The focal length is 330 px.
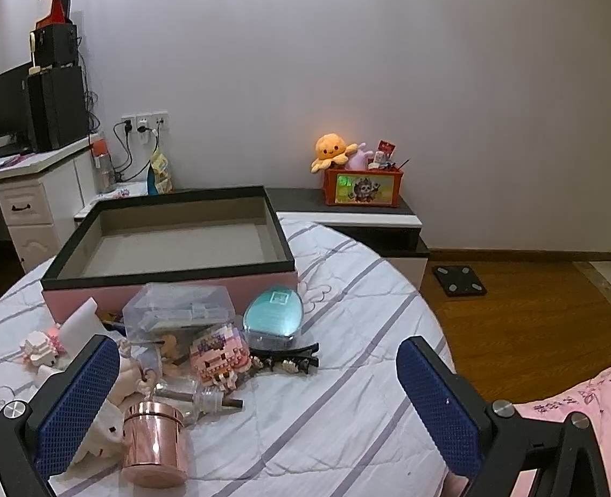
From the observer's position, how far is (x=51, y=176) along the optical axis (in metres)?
1.006

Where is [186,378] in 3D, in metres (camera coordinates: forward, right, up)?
(0.259, -0.100, -0.114)

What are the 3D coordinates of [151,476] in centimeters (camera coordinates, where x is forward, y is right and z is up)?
(16.1, -9.4, -15.0)

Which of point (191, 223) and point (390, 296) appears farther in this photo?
point (191, 223)

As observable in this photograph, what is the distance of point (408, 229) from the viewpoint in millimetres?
1298

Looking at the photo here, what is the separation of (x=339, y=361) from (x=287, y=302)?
0.075 metres

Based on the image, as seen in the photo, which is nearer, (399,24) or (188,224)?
(188,224)

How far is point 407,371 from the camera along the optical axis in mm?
103

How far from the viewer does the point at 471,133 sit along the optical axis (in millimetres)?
1491

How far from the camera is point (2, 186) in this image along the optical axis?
911 mm

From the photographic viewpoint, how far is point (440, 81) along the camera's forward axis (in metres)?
1.365

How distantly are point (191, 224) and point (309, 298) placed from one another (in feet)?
0.828

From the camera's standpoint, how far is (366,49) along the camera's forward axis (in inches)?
50.72

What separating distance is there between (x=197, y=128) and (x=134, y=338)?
1.377 m

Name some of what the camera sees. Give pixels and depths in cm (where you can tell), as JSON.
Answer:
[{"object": "rose-gold canister", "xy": [155, 442], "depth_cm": 17.4}, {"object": "clear plastic case", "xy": [179, 310]}, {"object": "pink brick model", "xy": [217, 356], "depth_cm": 25.8}, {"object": "small clear bottle", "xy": [198, 396]}, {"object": "dark hair clip", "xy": [284, 358], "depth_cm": 28.2}, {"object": "pink box", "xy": [176, 248], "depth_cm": 44.8}]

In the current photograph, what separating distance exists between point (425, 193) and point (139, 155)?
1.454 meters

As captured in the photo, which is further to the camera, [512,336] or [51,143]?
[512,336]

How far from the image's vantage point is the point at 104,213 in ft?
1.538
